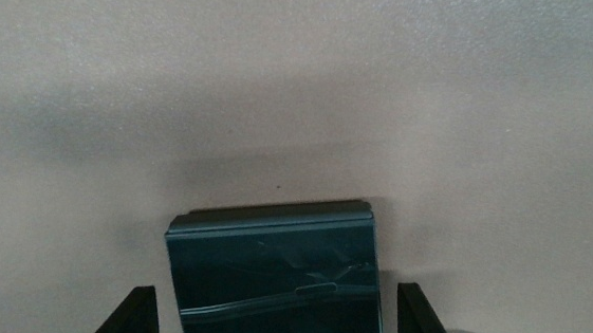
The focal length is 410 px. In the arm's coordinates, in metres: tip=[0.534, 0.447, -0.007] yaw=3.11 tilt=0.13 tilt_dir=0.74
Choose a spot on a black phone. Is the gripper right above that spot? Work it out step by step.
Black phone: pixel (274, 300)
Spot straight below the gripper: (277, 292)
Error right in the image ≈ 0.003 m
Error up in the image ≈ 0.011 m
Image right, in the arm's axes = (cos(yaw), sin(yaw)) = (cos(3.11), sin(3.11)) = (-1.000, 0.032)
Image up, in the arm's axes = (-sin(yaw), cos(yaw)) = (-0.032, -1.000)
Move = error right × image right + error up × image up = 0.003 × (-1.000, 0.032) + 0.011 × (-0.032, -1.000) = (-0.003, -0.011) m
Goal = tip + move = (0.534, 0.447) + (-0.003, -0.011) = (0.531, 0.436) m
Length of the move = √((-0.003)² + (-0.011)²) = 0.011 m
Lined up (within 0.02 m)? 0.011 < 0.02, so yes
